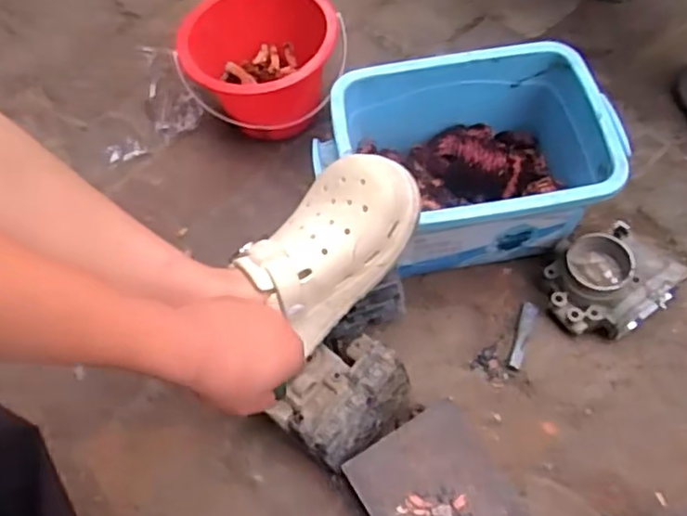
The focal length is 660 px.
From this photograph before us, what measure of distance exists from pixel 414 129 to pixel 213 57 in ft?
0.897

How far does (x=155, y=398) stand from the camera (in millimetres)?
698

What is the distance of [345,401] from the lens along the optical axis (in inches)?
23.22

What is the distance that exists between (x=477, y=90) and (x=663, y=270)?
0.872 ft

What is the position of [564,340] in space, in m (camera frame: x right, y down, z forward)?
(0.231, 0.086, 0.691)

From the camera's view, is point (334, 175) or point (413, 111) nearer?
point (334, 175)

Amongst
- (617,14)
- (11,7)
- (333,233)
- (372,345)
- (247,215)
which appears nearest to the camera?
(333,233)

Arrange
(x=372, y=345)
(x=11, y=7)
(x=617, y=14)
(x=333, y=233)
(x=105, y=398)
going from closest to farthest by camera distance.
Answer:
(x=333, y=233)
(x=372, y=345)
(x=105, y=398)
(x=617, y=14)
(x=11, y=7)

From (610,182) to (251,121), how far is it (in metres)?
0.408

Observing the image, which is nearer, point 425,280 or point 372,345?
point 372,345

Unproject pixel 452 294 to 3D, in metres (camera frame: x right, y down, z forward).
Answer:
(0.120, 0.040, 0.730)

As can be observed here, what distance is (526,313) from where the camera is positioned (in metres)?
0.707

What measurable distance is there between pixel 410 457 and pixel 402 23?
0.613 metres

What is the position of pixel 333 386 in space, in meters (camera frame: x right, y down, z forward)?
(-0.009, 0.116, 0.599)

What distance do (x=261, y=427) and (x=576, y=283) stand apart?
0.354m

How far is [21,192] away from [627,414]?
569 mm

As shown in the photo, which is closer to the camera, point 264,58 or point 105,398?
point 105,398

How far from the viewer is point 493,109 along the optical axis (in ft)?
2.431

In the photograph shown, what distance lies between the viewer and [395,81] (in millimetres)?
689

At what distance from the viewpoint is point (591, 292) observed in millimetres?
664

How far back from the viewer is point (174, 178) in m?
0.836

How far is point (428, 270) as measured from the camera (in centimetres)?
72.2

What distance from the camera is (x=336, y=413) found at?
58.1 centimetres
